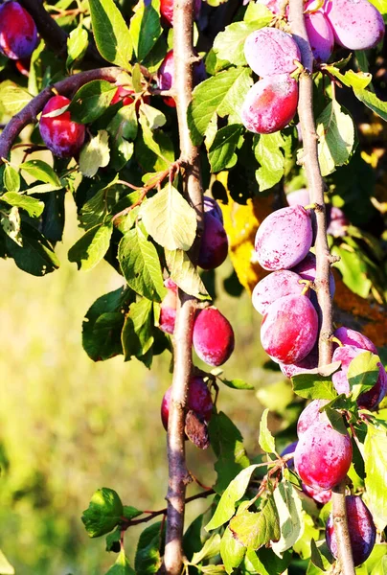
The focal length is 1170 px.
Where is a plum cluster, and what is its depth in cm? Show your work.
Location: (272, 80)
Endpoints: (267, 133), (274, 28)
Size in pixels = √((274 - 267)² + (133 - 28)²) = 105 px
True size ≈ 6.5 cm
Depth = focal length · true size / size in pixels = 1170 · 6.5 / 105 = 72.4 cm
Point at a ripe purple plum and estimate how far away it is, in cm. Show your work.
Location: (355, 530)
Endpoints: (354, 565), (355, 495)
Size in pixels = √((355 - 354)² + (565 - 495)²) = 70 px
True size ≈ 4.1 cm
Depth = focal length · true size / size in pixels = 1170 · 4.1 / 70 = 68.5 cm
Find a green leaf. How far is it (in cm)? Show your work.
Location: (226, 449)
Endpoints: (222, 412), (223, 491)
Size in pixels = √((223 - 222)² + (491 - 412)²) = 79 px
True size ≈ 6.0 cm
Depth = focal length · true size / size in pixels = 1170 · 6.0 / 79 = 88.9 cm
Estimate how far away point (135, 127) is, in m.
0.82
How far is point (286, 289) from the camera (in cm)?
70.0
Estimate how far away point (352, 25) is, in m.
0.76
